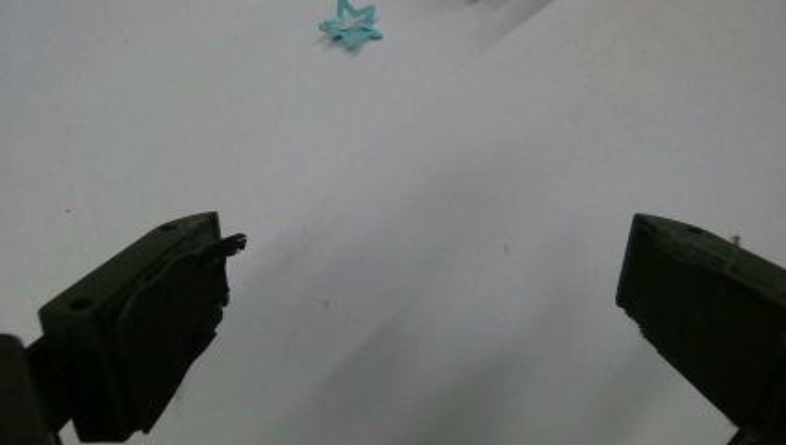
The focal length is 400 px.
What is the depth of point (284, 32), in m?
0.205
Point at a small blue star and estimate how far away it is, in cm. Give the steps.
Location: (347, 32)
Edge pixels: (330, 20), (377, 30)
Apparent span = sqrt((377 - 330)**2 + (30 - 20)**2) = 48 px
True span ~ 2.3 cm
Distance from the camera = focal length * true span / apparent span = 400 * 2.3 / 48 = 19.2 cm
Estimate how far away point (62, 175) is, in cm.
17.6
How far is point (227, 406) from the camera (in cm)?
12.7
